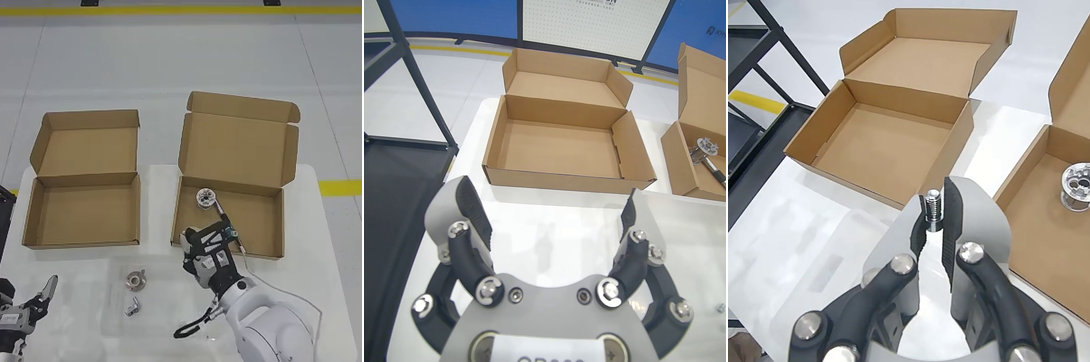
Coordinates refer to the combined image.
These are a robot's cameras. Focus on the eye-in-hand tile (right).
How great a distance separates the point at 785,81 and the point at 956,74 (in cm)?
187.4

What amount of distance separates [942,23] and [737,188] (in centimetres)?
90.4

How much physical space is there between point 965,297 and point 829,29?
2502 millimetres

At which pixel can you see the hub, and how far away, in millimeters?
(1084,185), 299 millimeters

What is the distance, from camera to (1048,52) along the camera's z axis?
47.84 inches

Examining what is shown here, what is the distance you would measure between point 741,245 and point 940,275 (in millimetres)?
412

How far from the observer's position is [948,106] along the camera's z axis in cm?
46.5

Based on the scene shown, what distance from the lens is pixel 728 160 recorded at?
1.450m

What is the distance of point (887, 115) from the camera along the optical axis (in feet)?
1.851

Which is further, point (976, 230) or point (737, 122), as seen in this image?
point (737, 122)

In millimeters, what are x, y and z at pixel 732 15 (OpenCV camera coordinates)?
(-2118, -1966, 3104)

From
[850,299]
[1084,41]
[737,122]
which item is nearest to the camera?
[850,299]

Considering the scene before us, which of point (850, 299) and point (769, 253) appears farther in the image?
point (769, 253)

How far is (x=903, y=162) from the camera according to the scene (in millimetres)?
489

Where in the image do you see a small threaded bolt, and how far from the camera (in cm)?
[933, 210], 11.9 cm

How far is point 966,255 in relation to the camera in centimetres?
8.3

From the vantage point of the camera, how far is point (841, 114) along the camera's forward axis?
1.958 feet

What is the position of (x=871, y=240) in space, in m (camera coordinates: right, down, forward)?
(-0.065, 0.105, 0.439)

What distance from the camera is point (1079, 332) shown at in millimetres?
274
